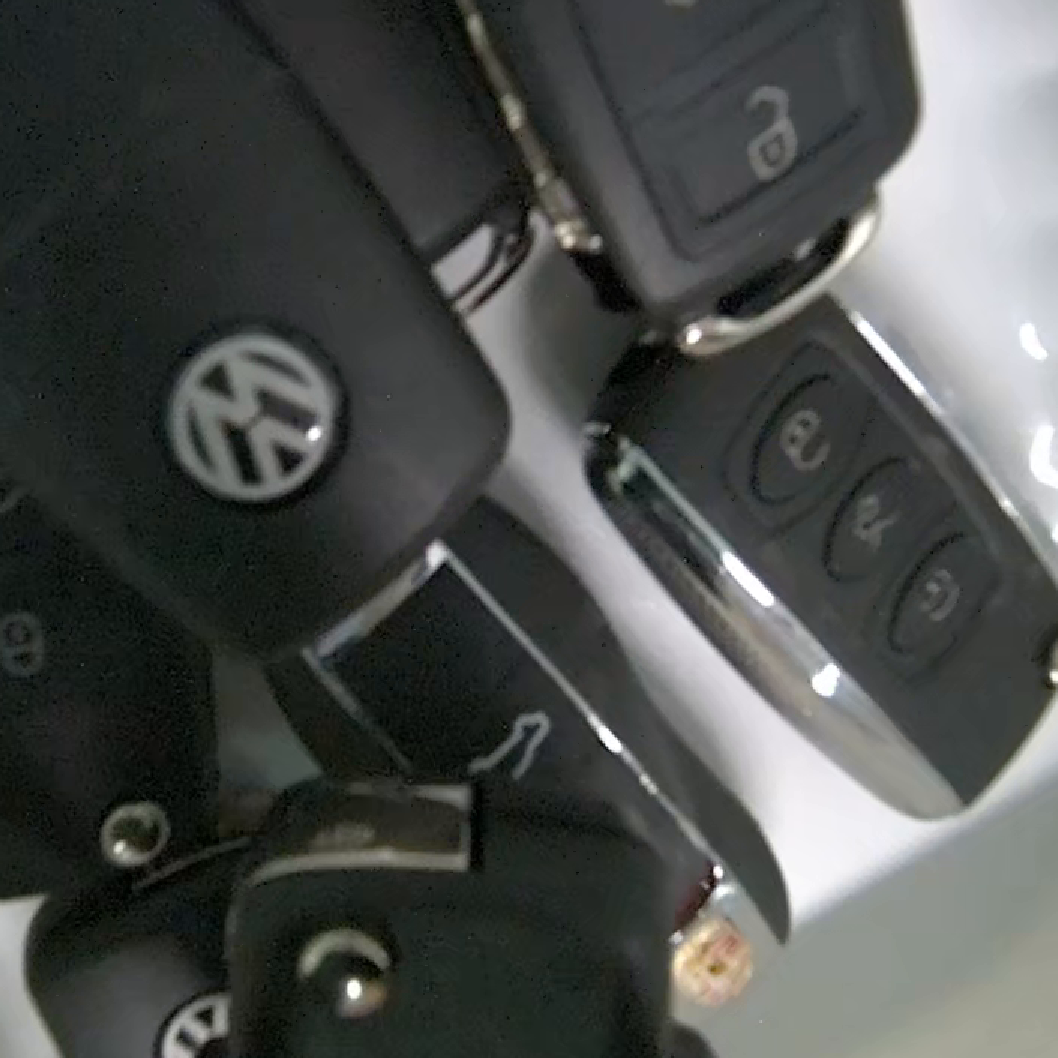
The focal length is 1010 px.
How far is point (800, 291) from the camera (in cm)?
8.6
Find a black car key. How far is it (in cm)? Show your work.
Position in the image: (784, 479)
Edges: (719, 644), (964, 446)
Size in pixels = sqrt((964 - 719)^2 + (644 - 446)^2) = 315 px
Physical size: about 2.9 cm
Depth = focal length * physical size / size in pixels = 1010 * 2.9 / 315 = 9.3 cm
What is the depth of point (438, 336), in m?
0.070
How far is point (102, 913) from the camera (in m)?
0.102
